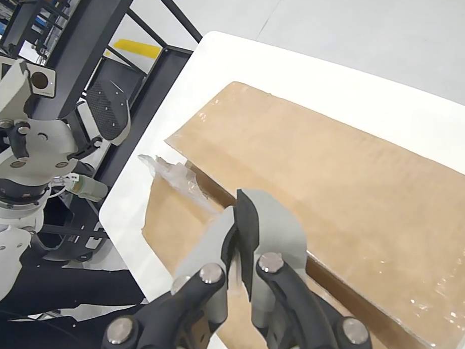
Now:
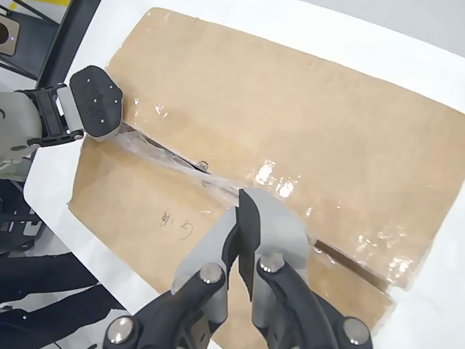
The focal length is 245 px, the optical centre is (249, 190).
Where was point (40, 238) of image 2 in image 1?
[98, 252]
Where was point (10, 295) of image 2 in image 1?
[66, 303]
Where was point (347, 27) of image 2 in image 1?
[402, 96]
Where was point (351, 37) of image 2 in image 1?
[405, 106]
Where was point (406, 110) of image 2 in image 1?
[453, 188]
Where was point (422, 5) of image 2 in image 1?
out of view
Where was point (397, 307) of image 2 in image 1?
out of view
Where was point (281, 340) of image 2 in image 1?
on the gripper
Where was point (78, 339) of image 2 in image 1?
out of view
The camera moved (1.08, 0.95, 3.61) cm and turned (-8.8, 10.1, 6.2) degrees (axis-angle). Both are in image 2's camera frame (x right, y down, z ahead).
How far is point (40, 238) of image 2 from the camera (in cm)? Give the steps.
In image 1: (98, 252)
Lens distortion: too large to triangulate
Depth ≈ 120.6 cm
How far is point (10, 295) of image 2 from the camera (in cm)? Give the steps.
In image 1: (66, 303)
Lens distortion: too large to triangulate
Depth ≈ 66.4 cm
